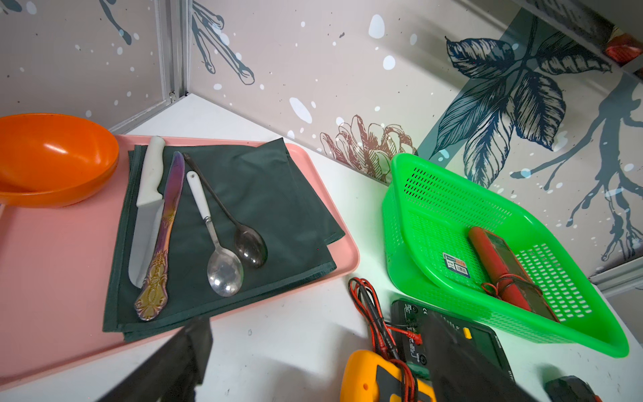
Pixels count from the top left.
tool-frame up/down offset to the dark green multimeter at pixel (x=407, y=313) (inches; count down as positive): 6.9
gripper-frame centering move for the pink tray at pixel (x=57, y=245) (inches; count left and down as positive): [10.1, 2.1]
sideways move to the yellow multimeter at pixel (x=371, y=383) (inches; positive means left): -2.0
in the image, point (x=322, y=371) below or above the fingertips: below
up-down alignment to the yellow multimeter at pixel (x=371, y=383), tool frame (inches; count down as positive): 6.0
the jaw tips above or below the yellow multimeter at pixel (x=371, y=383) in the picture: above
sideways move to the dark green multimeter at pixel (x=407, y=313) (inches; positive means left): -4.7
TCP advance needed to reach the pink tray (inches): 4.5
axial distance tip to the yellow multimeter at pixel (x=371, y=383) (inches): 2.0
